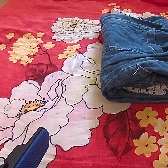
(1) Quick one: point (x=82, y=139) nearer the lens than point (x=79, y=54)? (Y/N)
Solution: Y
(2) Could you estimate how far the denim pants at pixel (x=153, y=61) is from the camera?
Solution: 169 mm
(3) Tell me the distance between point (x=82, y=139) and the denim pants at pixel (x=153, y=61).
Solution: 119 mm
